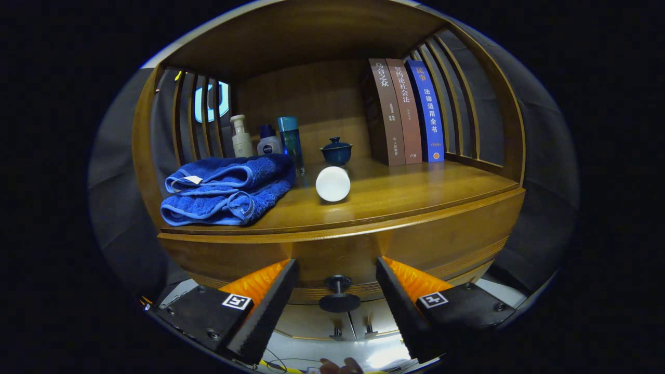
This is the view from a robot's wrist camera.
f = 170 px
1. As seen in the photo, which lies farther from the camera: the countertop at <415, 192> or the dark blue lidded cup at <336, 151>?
The dark blue lidded cup.
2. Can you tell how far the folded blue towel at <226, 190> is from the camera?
155 millimeters.
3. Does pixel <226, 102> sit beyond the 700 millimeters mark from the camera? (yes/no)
No.
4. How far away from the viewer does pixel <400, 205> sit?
151 millimeters.
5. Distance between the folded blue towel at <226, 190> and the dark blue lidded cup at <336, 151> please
236 millimeters.
